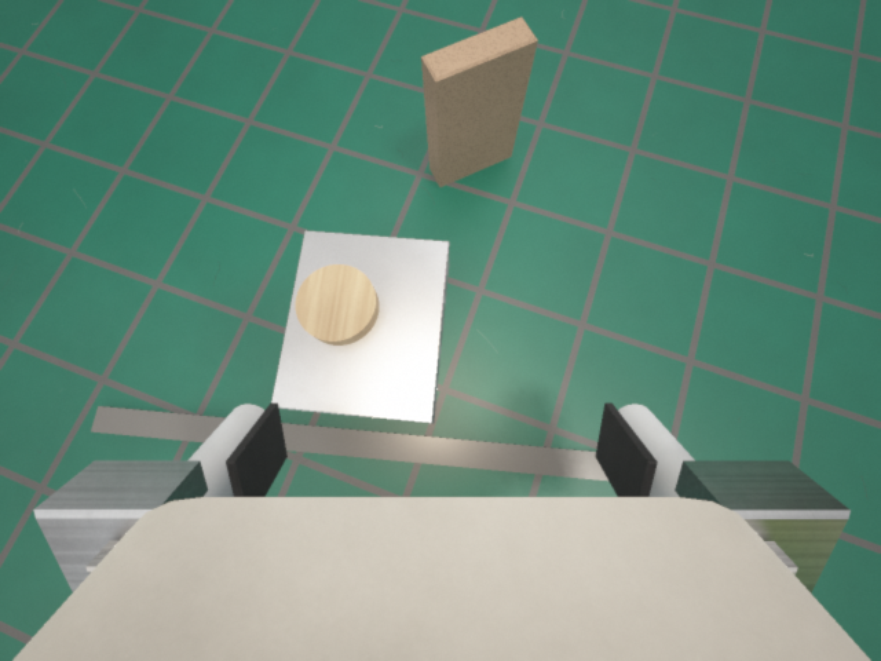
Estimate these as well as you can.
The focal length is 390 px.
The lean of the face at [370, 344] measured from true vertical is 90 degrees.
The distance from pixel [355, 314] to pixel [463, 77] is 9.2 centimeters.
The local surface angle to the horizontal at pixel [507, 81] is 90 degrees.
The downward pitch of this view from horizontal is 76 degrees.
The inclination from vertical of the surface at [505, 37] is 90 degrees.
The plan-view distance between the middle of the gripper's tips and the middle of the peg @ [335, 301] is 6.2 centimeters.
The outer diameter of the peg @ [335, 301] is 3.1 centimeters.
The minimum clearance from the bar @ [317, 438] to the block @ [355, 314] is 0.5 centimeters.
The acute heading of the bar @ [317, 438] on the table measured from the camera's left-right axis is 5 degrees.
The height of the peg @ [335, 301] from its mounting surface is 0.8 centimeters.
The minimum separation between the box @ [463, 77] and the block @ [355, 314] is 3.9 centimeters.
